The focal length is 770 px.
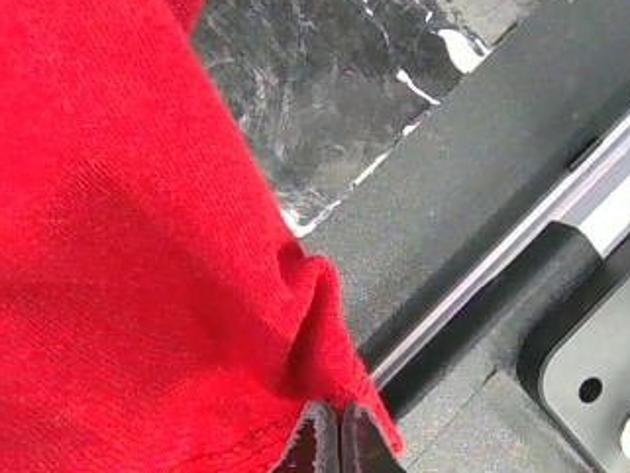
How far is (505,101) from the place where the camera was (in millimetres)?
177

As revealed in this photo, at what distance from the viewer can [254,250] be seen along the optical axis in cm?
13.8

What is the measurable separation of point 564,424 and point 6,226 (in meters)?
0.12

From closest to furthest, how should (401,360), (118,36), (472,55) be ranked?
(118,36) < (472,55) < (401,360)

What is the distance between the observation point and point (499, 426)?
0.561 ft

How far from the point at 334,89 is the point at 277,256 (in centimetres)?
3.3

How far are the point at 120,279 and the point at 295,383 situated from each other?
38 millimetres

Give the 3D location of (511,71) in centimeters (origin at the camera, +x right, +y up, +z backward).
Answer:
(4.4, 3.7, -17.6)

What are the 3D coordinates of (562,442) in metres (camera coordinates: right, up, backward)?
(0.059, -0.049, -0.176)

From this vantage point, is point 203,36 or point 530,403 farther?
point 530,403

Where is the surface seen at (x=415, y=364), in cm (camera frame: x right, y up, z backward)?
(2.3, -2.9, -17.3)

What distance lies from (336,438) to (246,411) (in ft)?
0.10

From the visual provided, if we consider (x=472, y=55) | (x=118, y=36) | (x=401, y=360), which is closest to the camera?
(x=118, y=36)

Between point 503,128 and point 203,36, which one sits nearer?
point 203,36

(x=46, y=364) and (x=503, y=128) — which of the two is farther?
(x=503, y=128)

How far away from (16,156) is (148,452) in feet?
0.19

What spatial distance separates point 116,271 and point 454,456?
0.09 m

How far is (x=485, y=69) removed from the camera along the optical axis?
17.4 cm

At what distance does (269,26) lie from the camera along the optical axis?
5.62 inches

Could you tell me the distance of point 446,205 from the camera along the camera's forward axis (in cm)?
17.8

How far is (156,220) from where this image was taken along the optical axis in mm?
137

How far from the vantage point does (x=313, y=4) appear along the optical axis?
5.68 inches

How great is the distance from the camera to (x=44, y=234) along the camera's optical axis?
0.445 feet
